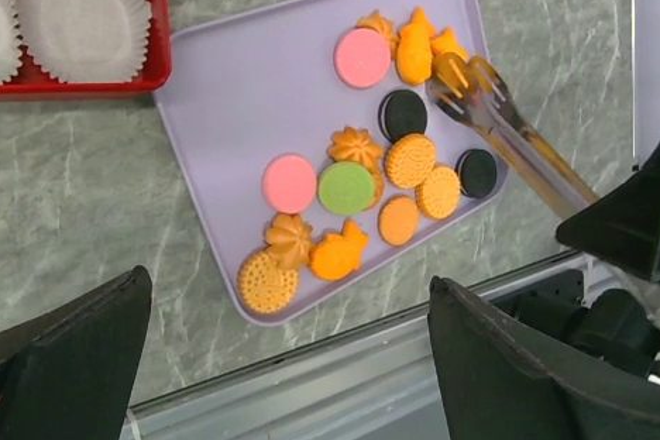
Hey, how wide's the pink cookie at x=363, y=51? A rough figure will do.
Answer:
5 centimetres.
Of the pink cookie at x=363, y=51 and the red box at x=37, y=89, which one is farther from the camera?
Answer:
The pink cookie.
What is the distance between the camera and the small orange cookie at x=411, y=161? A rough figure will do.
Answer:
46 centimetres.
